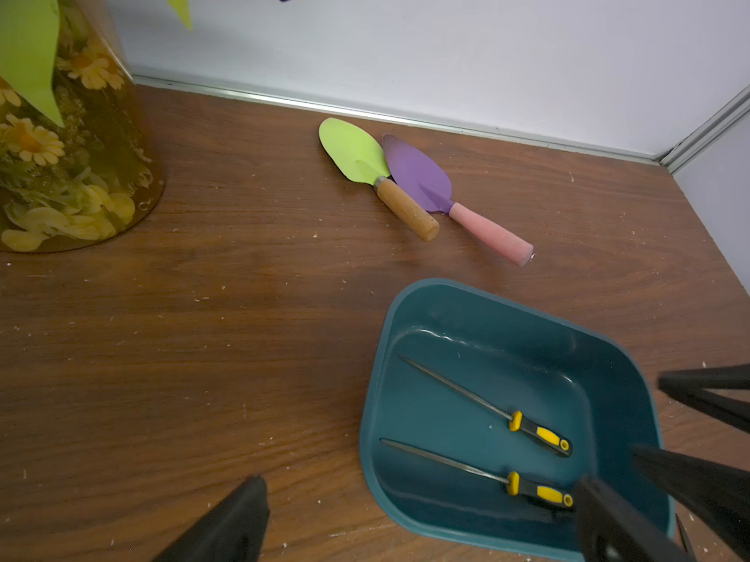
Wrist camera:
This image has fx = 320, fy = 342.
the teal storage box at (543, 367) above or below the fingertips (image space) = above
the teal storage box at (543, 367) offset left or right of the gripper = right: 12.8 centimetres
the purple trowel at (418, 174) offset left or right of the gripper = right: 0.2 centimetres
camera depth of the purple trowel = 38.1 centimetres
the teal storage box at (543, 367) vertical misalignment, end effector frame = down: 10.9 centimetres
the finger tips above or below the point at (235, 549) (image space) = above
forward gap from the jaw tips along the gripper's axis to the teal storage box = 19.7 centimetres
